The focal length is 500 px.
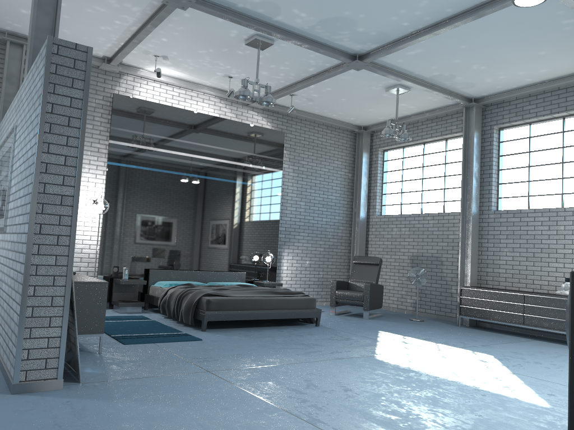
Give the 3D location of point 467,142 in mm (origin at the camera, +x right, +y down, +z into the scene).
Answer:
(3240, -1301, 8910)

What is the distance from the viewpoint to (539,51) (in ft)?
22.3

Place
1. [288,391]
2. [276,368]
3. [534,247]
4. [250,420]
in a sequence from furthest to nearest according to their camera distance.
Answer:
[534,247]
[276,368]
[288,391]
[250,420]

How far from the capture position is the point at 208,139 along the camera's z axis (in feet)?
29.7

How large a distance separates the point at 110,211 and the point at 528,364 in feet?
20.6

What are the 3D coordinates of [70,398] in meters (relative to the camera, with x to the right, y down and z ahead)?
(-1.44, 1.23, 3.32)

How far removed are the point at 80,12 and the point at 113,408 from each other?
5.27 metres

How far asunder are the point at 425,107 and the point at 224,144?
390 centimetres

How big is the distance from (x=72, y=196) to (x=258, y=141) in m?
6.27

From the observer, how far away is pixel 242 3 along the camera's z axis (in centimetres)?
594

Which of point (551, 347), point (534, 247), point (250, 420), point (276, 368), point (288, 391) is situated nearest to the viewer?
point (250, 420)

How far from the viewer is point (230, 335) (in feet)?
20.2

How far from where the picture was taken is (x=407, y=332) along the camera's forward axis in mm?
7353

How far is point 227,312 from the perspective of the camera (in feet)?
21.4

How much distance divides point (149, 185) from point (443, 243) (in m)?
5.47

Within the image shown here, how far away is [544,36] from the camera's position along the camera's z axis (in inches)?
249

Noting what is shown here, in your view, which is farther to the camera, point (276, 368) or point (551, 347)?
point (551, 347)

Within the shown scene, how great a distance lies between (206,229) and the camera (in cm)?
897

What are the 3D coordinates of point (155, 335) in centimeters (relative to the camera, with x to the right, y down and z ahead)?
(-153, 140, 578)

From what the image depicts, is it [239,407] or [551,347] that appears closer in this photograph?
[239,407]

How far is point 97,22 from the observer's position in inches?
263

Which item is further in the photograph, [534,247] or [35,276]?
[534,247]

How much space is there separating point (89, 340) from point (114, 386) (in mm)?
1882
